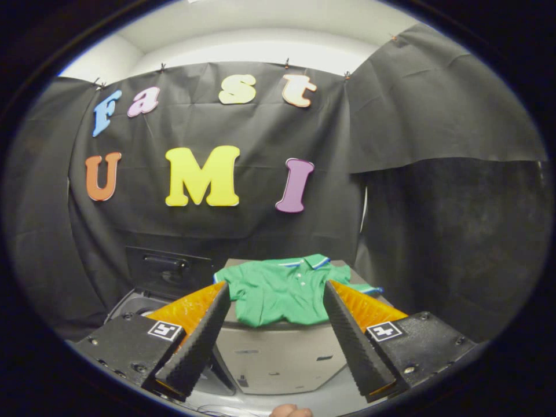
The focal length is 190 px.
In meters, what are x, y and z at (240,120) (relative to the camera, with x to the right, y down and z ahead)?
(-0.189, -0.507, 0.842)

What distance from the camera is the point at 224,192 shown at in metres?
0.876

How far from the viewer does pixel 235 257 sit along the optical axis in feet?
3.032

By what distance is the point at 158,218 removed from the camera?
0.834 m

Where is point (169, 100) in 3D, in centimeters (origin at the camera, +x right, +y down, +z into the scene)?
(-59.4, -68.8, 75.1)

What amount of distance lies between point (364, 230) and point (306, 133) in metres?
0.650

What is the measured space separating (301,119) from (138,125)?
901mm

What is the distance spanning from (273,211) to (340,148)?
52.2 cm

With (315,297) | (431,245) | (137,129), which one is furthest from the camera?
(137,129)

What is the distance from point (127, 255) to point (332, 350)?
845 millimetres

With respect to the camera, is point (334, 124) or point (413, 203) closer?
point (413, 203)

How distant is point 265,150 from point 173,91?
27.59 inches

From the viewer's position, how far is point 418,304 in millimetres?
494

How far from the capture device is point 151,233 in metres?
0.834

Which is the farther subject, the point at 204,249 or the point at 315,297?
the point at 204,249

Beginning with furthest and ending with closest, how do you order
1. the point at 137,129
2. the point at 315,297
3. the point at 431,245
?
the point at 137,129, the point at 431,245, the point at 315,297

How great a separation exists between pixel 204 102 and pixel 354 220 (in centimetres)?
108.7

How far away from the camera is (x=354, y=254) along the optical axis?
1011mm

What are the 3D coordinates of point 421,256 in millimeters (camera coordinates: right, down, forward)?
(529, 198, 534)

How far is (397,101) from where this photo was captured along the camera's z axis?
53.0 centimetres

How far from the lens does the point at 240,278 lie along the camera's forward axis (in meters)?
0.456

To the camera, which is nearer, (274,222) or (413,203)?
(413,203)

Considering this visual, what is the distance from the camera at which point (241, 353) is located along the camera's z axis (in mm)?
322
